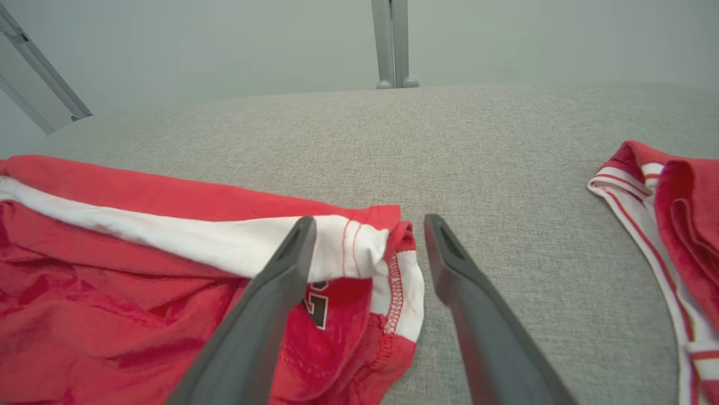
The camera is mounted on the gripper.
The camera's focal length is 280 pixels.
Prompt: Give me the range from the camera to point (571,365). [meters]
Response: Approximately 0.123 m

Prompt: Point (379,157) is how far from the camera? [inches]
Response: Approximately 9.4 in

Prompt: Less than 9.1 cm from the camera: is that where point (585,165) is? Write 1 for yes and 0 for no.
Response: 0

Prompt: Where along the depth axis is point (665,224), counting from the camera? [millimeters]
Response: Approximately 144 mm

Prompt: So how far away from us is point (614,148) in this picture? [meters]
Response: Approximately 0.213 m

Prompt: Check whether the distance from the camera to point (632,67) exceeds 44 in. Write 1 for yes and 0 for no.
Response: 0

